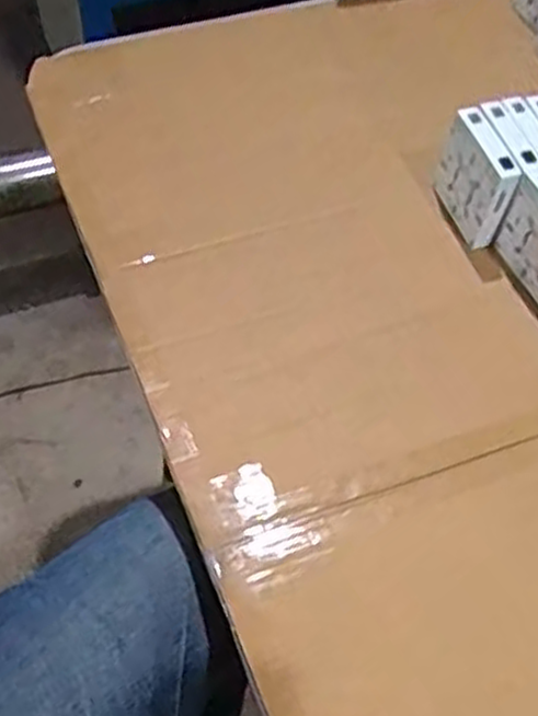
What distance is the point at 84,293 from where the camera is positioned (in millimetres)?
1631

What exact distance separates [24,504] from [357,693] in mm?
966

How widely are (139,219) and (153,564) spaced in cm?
32.6

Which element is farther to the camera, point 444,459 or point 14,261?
point 14,261

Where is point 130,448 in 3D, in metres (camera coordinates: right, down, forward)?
(-0.242, 0.158, 1.411)

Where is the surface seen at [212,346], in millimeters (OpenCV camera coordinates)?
(-47, -9, 663)

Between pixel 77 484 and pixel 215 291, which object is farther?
pixel 77 484

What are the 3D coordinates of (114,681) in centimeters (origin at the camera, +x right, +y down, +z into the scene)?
(-9.7, 20.3, 49.9)

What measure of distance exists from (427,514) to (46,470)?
0.95 m

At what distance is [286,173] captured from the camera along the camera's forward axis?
0.81m

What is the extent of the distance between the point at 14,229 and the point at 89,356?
0.28 metres

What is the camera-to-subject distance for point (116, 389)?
1.50m

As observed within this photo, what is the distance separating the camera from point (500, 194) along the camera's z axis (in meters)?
0.69

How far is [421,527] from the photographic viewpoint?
22.75 inches

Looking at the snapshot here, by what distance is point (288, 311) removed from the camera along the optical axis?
69.4 centimetres

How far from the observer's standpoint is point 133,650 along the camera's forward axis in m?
0.52

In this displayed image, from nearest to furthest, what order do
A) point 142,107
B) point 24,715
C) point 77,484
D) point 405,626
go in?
point 24,715 < point 405,626 < point 142,107 < point 77,484

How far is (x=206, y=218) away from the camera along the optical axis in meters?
0.76

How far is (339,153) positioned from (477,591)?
1.506 ft

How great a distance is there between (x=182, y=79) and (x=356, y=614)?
594 millimetres

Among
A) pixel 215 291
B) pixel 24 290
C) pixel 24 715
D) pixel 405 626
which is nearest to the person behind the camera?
pixel 24 715

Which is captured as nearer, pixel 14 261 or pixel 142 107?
pixel 142 107

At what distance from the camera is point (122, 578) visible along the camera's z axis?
1.822ft
